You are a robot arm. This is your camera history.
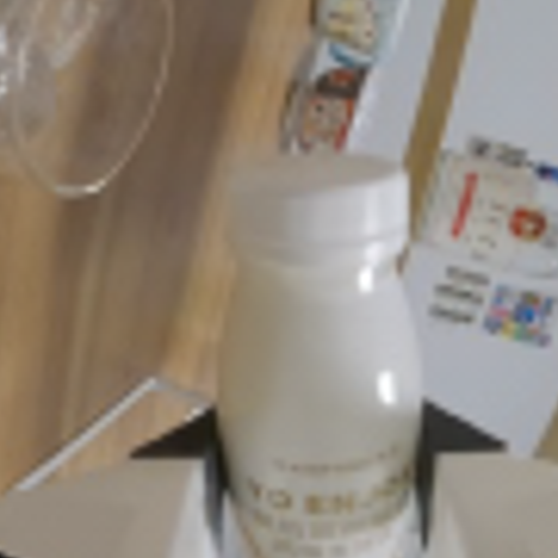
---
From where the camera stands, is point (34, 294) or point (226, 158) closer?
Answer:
point (34, 294)
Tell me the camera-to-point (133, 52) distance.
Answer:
0.138 metres
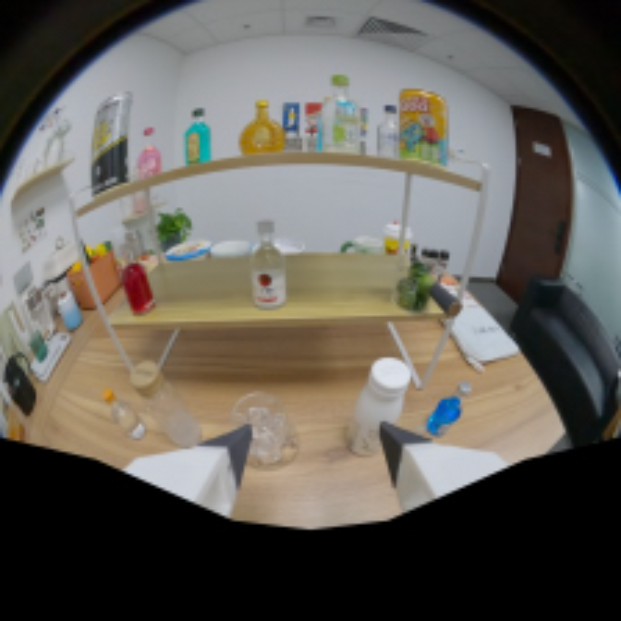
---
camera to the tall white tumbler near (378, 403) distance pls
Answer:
0.218 metres
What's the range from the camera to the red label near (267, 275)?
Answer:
0.252 metres
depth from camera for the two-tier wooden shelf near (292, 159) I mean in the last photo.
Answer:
0.172 metres
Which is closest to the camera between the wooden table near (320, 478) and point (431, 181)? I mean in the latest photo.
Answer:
the wooden table near (320, 478)
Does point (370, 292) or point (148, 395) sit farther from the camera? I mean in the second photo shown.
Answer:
point (370, 292)
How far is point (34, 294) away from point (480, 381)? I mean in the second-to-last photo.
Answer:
2.104 metres
